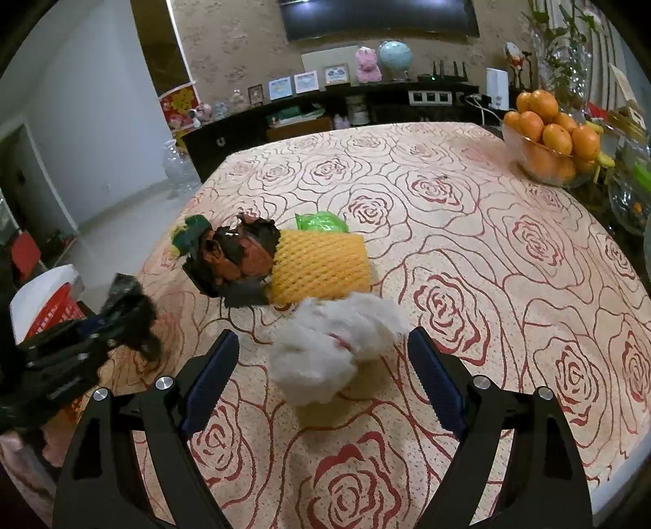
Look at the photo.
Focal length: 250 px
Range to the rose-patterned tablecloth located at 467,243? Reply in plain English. The depth at the rose-patterned tablecloth located at 467,243 is 20.9 cm.
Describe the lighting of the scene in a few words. Indoor, fairly even lighting
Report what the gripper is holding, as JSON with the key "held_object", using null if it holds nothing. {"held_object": null}
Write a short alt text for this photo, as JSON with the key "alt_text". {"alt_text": "A robot gripper open over a table with a rose-patterned cloth, several crumpled items in the middle and a bowl of orange fruit to one side"}
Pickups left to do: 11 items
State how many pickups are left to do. 11 items
